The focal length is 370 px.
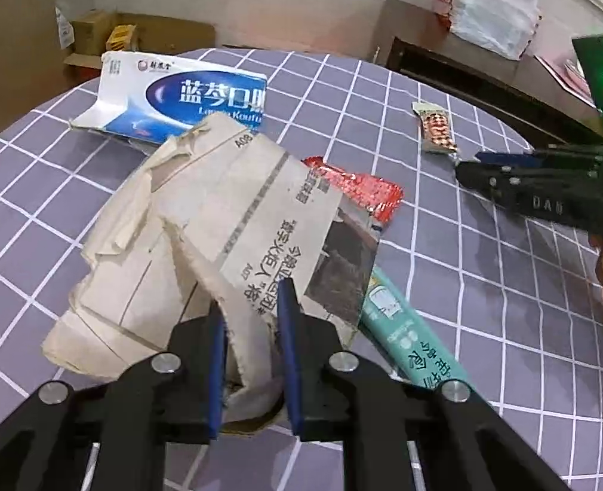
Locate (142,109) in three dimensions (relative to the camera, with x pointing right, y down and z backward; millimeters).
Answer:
(-107, -91, -219)

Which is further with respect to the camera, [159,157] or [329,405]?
[159,157]

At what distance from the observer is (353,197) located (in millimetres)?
199

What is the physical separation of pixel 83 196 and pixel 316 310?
0.141 metres

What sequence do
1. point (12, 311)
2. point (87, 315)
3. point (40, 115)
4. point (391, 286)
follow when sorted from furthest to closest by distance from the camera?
point (40, 115)
point (391, 286)
point (12, 311)
point (87, 315)

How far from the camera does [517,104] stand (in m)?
0.658

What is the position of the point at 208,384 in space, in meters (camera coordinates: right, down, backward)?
(-0.020, 0.032, -0.077)

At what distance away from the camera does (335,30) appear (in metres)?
0.989

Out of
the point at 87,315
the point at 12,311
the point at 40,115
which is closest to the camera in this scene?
the point at 87,315

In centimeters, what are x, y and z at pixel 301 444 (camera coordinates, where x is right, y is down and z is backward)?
(0.3, 8.2, -13.5)

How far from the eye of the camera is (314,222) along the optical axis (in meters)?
0.175

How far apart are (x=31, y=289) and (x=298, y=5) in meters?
1.106

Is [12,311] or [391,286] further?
[391,286]

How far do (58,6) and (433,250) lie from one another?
5.150 feet

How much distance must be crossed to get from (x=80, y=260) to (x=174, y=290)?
71 millimetres

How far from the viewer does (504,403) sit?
16.2cm

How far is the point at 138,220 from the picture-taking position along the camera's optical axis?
5.07 inches

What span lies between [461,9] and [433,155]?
2.333 ft

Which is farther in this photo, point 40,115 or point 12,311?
point 40,115

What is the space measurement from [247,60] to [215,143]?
0.179m

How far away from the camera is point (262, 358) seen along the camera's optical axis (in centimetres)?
11.3

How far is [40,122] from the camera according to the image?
0.666 ft

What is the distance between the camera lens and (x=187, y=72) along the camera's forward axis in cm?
21.3
